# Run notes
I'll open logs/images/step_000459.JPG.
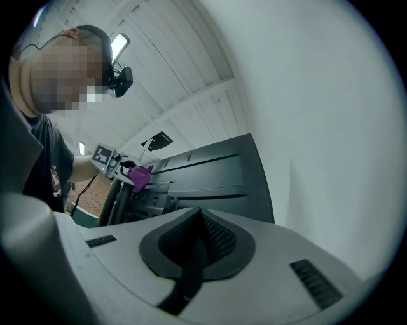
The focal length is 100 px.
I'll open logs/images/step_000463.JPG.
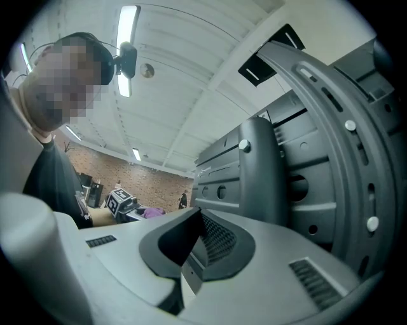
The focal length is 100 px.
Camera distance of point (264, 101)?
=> Around 1.3 metres
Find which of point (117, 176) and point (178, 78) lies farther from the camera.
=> Point (117, 176)
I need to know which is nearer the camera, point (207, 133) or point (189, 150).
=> Point (207, 133)
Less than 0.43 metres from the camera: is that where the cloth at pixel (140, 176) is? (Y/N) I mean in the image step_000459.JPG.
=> Y
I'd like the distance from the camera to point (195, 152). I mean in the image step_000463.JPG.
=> Around 3.2 metres
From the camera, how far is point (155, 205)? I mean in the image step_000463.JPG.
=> Around 3.8 metres
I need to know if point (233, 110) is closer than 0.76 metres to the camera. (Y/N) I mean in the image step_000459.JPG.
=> N
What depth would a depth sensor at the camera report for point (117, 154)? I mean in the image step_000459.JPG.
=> Around 0.3 metres
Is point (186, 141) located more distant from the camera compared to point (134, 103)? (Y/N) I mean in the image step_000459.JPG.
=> Y
